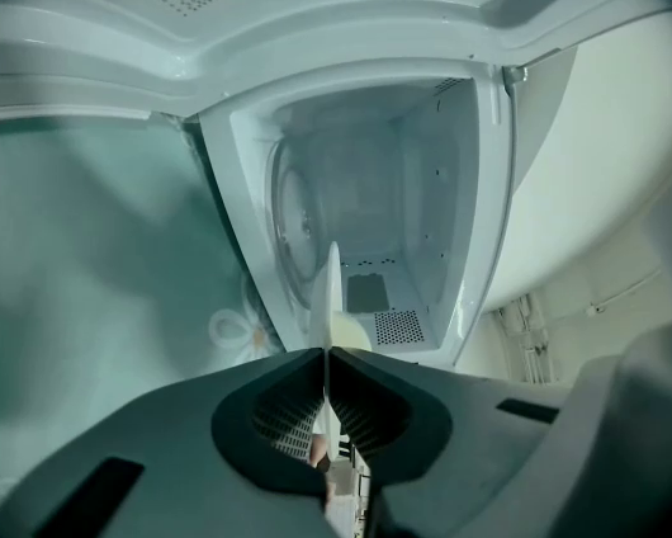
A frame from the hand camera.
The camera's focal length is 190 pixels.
Find the distance between the spot at 169,288 and the camera. Roughly 0.107 m from the viewpoint.
What's the camera depth reading for the spot at 190,331? Roughly 0.123 m.
distance camera the spot at 263,159 0.153 m, roughly.
Give me the range from the camera to the spot at 472,227. 0.137 m or so.
I'd like the distance from the camera to the spot at 370,334. Roughly 0.267 m from the viewpoint.
